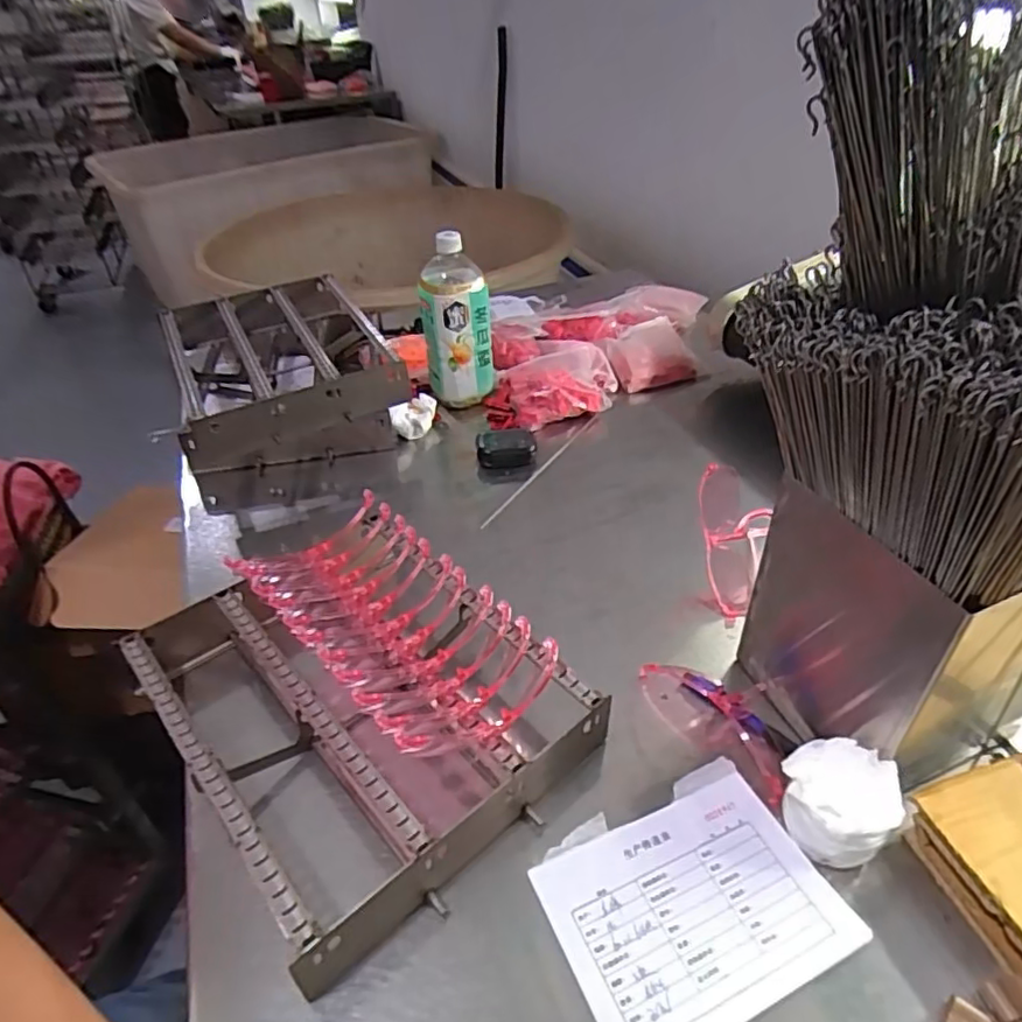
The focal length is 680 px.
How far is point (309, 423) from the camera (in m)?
0.841
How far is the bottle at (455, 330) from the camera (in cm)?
90.8
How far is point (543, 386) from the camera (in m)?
0.934
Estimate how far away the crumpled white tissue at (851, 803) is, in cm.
46.3
